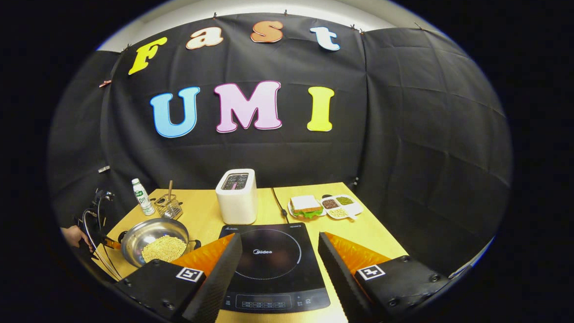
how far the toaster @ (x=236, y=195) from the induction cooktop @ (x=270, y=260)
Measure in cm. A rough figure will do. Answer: Roughly 27 cm.
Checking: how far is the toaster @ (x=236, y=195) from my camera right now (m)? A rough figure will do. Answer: Roughly 0.50 m.
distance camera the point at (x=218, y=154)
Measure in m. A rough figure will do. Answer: Roughly 0.91 m.
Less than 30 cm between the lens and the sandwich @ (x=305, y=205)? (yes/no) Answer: No.
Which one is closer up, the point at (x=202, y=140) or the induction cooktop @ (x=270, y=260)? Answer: The induction cooktop @ (x=270, y=260).
